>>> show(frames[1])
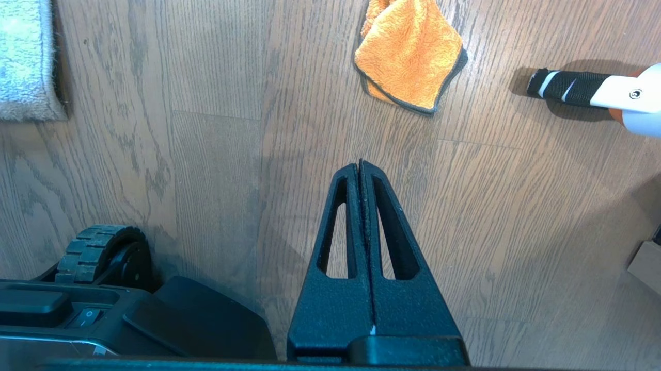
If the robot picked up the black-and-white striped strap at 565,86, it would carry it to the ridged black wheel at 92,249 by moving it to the left in the frame.
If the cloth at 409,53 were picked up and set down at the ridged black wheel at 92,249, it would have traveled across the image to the left.
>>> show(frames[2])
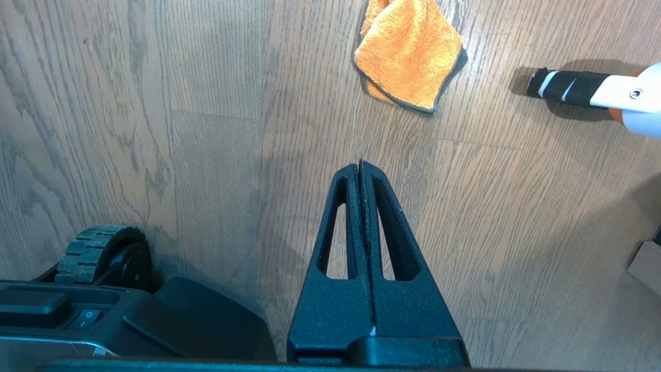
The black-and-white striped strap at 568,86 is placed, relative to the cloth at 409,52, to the right in this shot.
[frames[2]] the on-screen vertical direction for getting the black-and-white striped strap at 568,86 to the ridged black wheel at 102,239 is down
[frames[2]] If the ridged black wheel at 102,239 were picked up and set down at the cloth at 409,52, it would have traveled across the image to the right.
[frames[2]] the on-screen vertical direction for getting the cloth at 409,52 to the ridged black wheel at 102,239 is down
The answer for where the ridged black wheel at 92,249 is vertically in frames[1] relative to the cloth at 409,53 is down.
